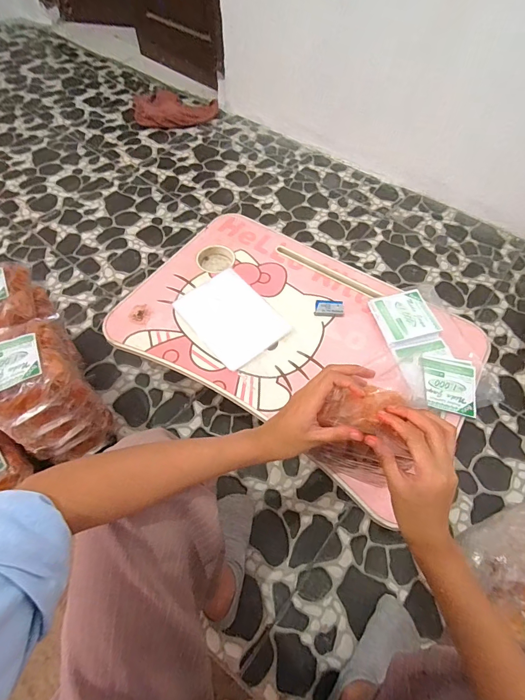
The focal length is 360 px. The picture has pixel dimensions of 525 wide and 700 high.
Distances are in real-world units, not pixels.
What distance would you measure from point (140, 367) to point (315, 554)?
1.804 ft

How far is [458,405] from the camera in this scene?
54.5 centimetres

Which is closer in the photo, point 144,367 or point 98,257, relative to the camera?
point 144,367

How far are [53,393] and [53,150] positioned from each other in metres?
1.121

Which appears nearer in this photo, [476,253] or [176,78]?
[476,253]

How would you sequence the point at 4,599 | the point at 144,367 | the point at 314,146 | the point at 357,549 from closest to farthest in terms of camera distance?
the point at 4,599 → the point at 357,549 → the point at 144,367 → the point at 314,146

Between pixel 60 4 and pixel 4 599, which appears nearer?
pixel 4 599

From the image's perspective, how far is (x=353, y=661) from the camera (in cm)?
54.9

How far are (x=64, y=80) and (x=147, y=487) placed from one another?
1.760 m

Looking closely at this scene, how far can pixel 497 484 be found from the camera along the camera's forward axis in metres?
0.730

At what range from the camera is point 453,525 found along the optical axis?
682 millimetres

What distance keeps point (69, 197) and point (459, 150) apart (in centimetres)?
121.8

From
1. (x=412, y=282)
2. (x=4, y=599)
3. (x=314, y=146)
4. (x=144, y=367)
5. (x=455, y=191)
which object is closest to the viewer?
(x=4, y=599)

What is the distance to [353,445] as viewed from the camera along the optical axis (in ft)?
1.371

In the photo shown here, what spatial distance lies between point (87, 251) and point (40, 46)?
1.205 meters

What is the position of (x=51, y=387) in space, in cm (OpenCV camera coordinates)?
(-31.2, 5.6, 52.6)

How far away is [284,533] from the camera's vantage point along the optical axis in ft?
2.206

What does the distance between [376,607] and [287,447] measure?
43.7cm

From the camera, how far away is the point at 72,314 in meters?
0.908

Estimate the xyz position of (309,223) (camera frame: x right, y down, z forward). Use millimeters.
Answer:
(146, -395, 1109)

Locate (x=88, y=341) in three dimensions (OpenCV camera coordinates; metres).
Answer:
(-0.434, -0.021, 0.888)

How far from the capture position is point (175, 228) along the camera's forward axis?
107.9cm

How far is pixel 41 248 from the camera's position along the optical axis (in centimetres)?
100.8
